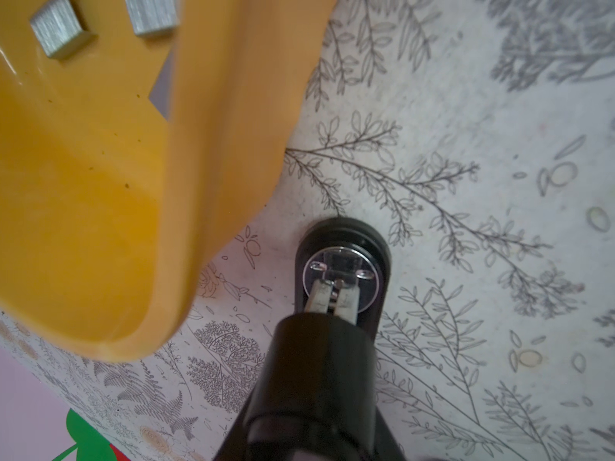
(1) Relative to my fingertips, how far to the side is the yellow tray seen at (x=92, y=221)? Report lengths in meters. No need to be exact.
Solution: About 0.08 meters left, I think.
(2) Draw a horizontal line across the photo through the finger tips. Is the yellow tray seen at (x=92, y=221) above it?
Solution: Yes.
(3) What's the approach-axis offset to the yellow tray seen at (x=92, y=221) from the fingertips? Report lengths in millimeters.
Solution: 28 millimeters forward.
